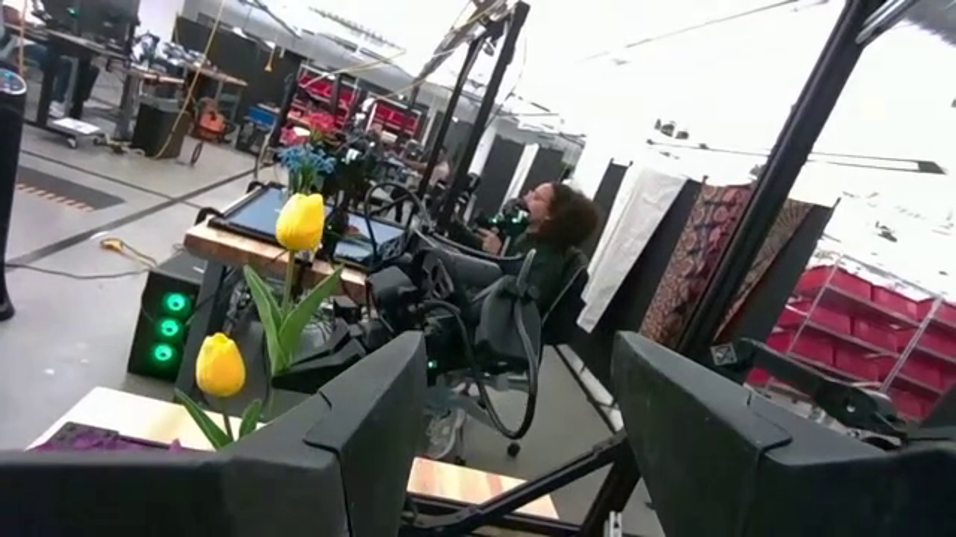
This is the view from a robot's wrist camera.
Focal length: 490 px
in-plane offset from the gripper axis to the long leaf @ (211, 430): Left by 22.7 centimetres / down by 19.4 centimetres
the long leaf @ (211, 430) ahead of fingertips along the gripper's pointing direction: 22.0 centimetres
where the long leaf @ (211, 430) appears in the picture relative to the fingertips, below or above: Below
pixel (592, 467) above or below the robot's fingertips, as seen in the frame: Below
